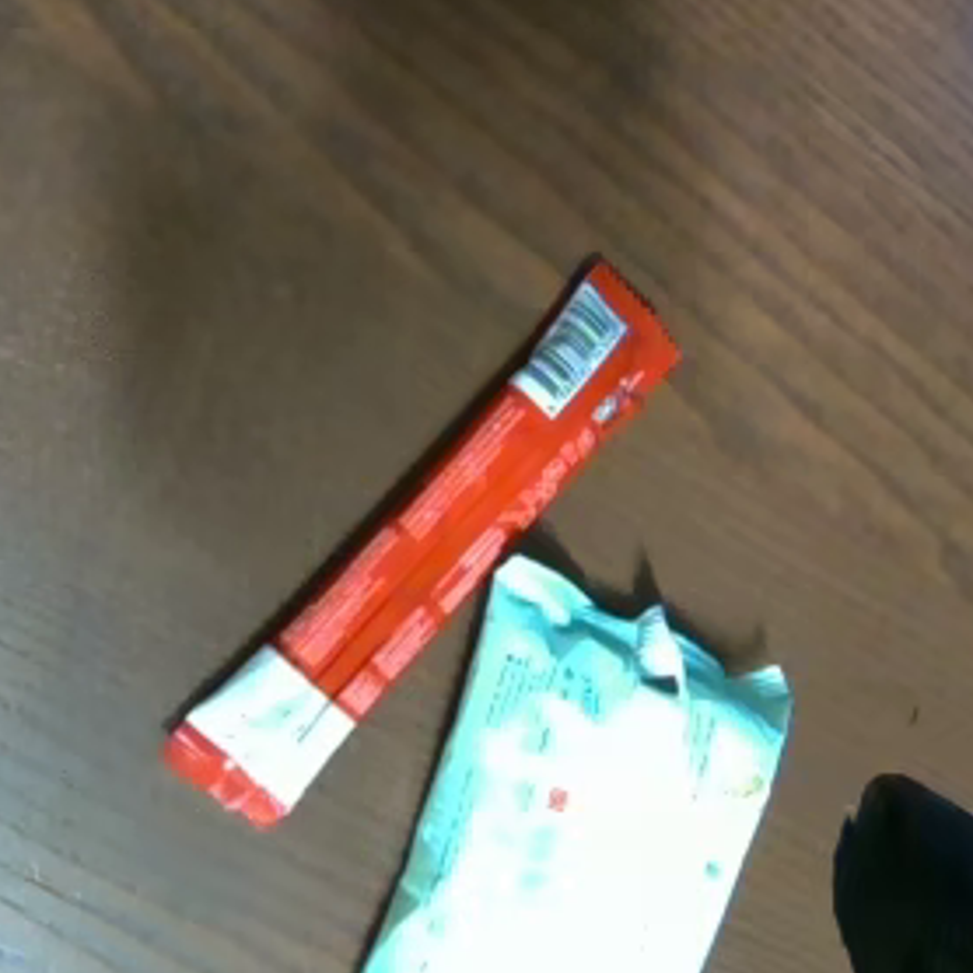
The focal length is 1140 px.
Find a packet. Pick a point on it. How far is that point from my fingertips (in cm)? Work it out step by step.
Where the fingertips would meet: at (358, 838), depth ≈ 9.5 cm
Packet: at (614, 747), depth ≈ 25.6 cm
Forward = object depth - fingertip depth = 25.6 - 9.5 = 16.1 cm
Right of the fingertips ≈ 5.6 cm
Down from the fingertips ≈ 3.6 cm
Total distance = √(forward² + right² + down²) = √(16.1² + 5.6² + 3.6²) = 17.4 cm
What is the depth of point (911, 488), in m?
0.313
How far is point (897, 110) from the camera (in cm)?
31.0
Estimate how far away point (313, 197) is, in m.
0.266
